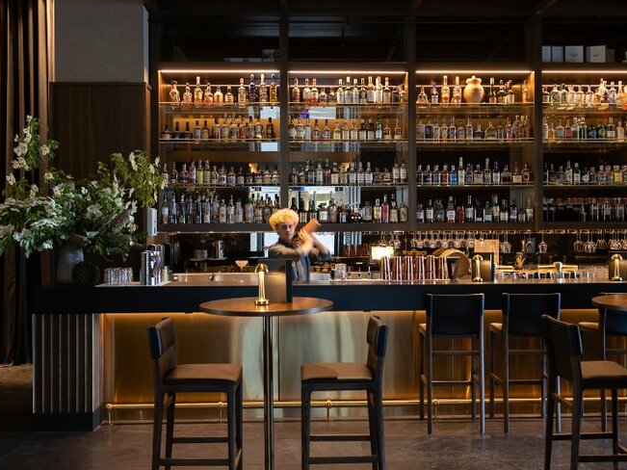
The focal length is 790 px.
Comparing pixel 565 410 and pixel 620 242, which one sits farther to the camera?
pixel 620 242

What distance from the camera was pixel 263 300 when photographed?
3965 millimetres

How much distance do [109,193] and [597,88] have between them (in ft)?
17.1

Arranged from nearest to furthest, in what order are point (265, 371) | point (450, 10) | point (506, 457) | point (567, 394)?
point (265, 371), point (506, 457), point (567, 394), point (450, 10)

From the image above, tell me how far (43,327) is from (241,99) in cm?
325

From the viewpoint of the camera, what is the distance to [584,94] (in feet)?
26.6

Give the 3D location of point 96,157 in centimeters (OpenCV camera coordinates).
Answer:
(-198, -71, 721)

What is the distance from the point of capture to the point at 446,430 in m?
5.62

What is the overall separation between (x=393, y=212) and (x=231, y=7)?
8.48ft

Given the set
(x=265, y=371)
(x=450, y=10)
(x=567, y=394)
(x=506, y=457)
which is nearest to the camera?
(x=265, y=371)

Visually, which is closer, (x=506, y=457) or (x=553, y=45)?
(x=506, y=457)

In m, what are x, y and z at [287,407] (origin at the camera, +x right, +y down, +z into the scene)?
(-0.19, 1.29, 5.89)

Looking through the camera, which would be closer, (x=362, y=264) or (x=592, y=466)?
(x=592, y=466)

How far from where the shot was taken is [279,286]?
404 centimetres

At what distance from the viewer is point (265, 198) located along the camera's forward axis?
796 cm

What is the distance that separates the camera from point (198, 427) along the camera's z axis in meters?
5.80

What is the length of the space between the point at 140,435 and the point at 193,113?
3570mm

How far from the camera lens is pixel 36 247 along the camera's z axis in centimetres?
582

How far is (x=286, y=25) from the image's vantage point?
781 cm

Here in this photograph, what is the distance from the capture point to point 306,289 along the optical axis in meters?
5.75

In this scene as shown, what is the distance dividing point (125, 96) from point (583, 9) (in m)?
4.56

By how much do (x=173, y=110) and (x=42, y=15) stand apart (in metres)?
1.83

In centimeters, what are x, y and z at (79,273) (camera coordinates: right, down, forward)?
(-171, 28, 579)
